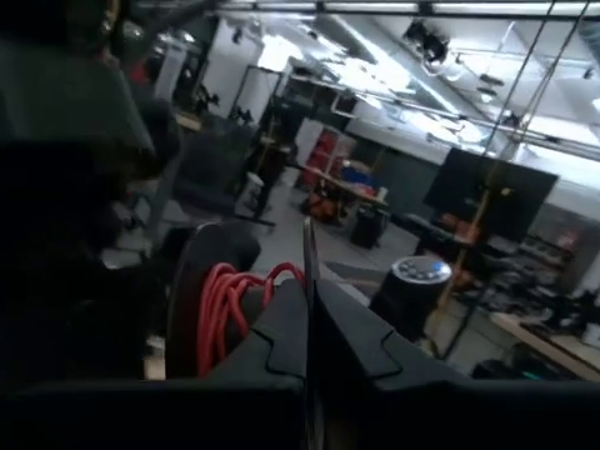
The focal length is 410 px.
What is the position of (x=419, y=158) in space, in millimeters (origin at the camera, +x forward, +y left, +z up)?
(5579, -1584, 894)

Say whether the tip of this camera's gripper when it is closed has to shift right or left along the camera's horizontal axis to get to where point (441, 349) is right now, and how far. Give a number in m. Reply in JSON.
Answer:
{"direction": "right", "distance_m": 0.942}

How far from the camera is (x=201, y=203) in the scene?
309.3 cm

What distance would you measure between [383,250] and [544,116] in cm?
251.0

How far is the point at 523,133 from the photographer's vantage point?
4.806 m

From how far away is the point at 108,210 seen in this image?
5.49 inches

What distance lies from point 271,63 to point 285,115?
145.2cm

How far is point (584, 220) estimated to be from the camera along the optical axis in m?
4.354

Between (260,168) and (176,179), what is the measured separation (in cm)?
125.5

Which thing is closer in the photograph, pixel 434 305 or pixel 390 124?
pixel 434 305

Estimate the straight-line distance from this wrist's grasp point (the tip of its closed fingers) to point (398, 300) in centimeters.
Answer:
84.9

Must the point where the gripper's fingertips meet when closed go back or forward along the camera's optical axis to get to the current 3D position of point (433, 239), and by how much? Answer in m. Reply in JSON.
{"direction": "forward", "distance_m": 2.568}

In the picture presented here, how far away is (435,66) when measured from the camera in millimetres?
5035

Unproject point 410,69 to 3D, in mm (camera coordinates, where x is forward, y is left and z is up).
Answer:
(5124, -1353, 1920)

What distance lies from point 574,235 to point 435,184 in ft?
8.231

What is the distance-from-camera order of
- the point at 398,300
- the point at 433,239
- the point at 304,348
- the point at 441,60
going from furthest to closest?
1. the point at 441,60
2. the point at 433,239
3. the point at 398,300
4. the point at 304,348

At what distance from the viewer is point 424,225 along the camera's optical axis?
268.6 cm

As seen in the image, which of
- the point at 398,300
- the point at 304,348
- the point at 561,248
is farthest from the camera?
the point at 561,248

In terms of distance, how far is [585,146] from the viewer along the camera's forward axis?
4511 millimetres

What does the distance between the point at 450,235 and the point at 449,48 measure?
3.180 metres

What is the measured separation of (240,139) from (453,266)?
1.953 meters

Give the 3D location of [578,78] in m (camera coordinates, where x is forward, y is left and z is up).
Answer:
(3.938, -2.564, 1.360)

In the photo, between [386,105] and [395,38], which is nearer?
[395,38]

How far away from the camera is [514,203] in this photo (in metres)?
2.309

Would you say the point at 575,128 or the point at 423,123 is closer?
the point at 575,128

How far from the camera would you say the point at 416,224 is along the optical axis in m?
2.749

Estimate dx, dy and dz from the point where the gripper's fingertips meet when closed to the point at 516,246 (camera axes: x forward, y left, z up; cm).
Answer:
(219.4, -117.7, -10.1)
